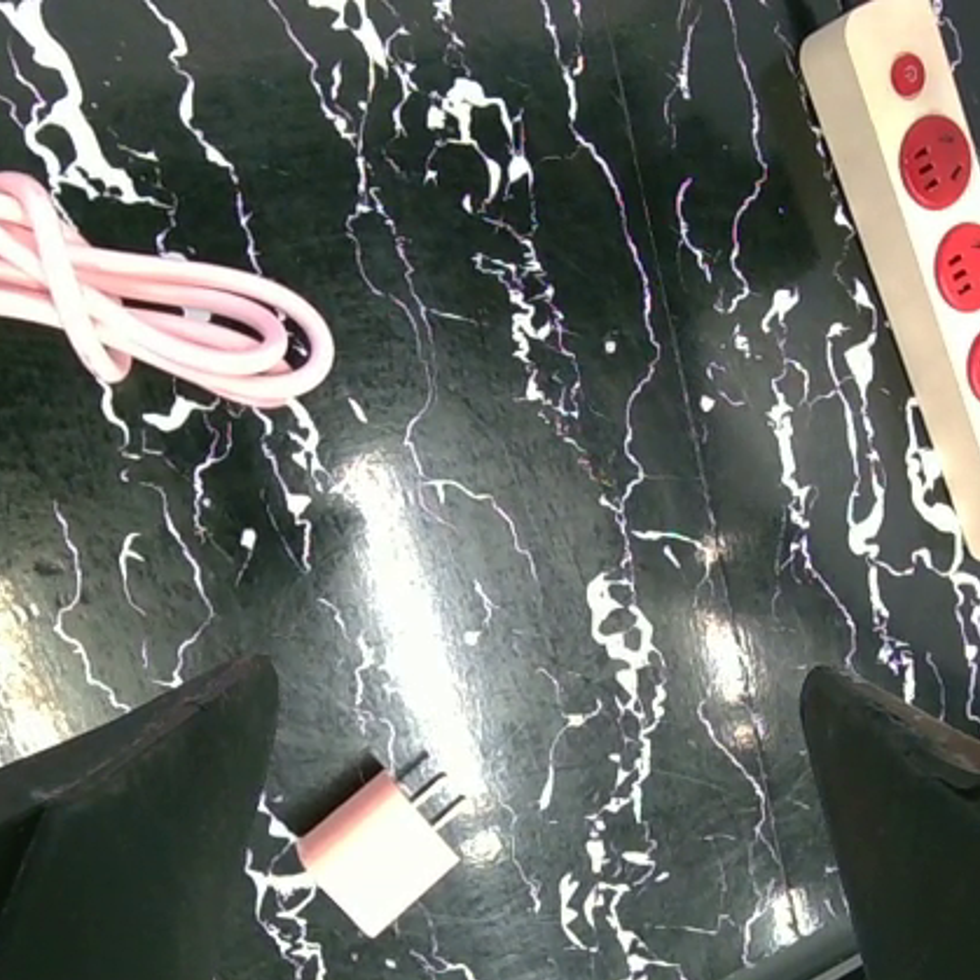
Input: If a laser pointer's dot moved from the power strip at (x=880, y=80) to the pink plug adapter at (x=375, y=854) on a screen displaying this picture, would it travel left or right?
Output: Left.
Input: Drawing a vertical divider line midway between the power strip and the pink plug adapter, which side of it is the pink plug adapter on, left or right?
Output: Left.
Input: If the items were listed from top to bottom as they appear in the image, would the pink plug adapter come after the power strip?
Output: Yes.
